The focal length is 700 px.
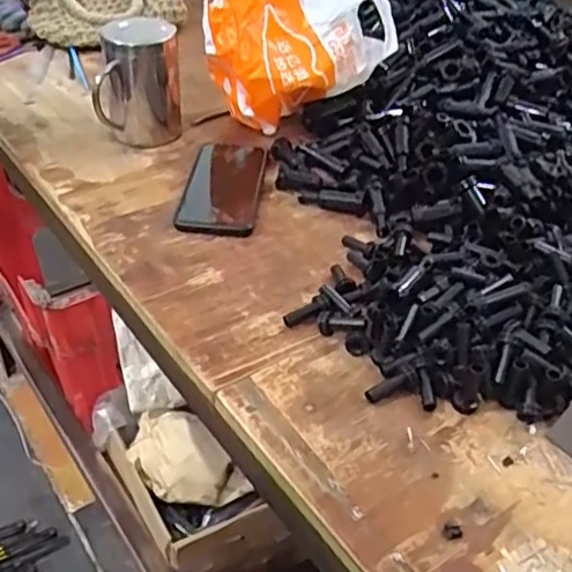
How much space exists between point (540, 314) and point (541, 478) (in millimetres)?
125

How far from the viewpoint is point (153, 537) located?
100.9cm

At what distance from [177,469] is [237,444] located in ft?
1.722

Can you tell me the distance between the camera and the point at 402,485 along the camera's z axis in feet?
1.461

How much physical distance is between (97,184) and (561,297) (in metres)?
0.450

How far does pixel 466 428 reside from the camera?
48.4 cm

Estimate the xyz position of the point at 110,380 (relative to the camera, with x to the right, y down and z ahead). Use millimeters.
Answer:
(-296, 159, 1185)

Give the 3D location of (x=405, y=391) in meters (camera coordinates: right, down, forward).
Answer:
(0.085, 0.075, 0.502)

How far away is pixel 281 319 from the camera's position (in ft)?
1.838

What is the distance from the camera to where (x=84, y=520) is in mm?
1223

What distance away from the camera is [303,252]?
2.078 ft

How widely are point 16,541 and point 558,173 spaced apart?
1.014 metres

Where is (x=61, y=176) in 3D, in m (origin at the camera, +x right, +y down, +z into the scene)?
(-0.228, -0.112, 0.710)

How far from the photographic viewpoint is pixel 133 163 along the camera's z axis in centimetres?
74.5

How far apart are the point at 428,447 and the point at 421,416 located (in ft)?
0.086

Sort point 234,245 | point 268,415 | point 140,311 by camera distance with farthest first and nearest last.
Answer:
point 234,245 → point 140,311 → point 268,415

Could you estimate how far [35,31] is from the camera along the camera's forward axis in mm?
949

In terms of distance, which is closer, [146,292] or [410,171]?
[146,292]

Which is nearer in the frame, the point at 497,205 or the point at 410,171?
the point at 497,205

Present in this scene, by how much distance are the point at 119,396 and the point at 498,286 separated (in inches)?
28.85

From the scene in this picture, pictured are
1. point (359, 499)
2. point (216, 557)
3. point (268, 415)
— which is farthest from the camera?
point (216, 557)

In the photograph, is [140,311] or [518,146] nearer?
[140,311]

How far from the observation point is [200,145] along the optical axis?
0.767 meters
